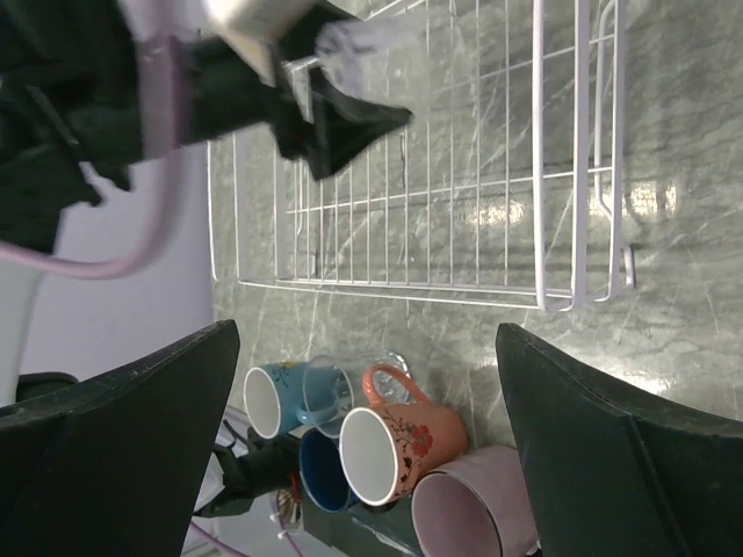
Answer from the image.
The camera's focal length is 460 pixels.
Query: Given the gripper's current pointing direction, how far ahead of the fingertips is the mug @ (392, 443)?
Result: Roughly 49 millimetres ahead of the tips.
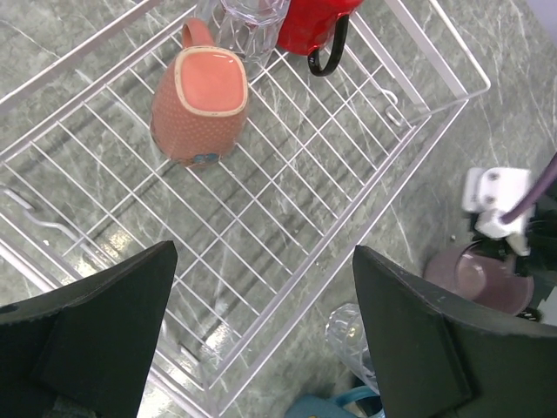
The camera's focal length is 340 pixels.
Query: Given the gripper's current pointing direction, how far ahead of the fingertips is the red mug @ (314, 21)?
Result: Roughly 260 millimetres ahead of the tips.
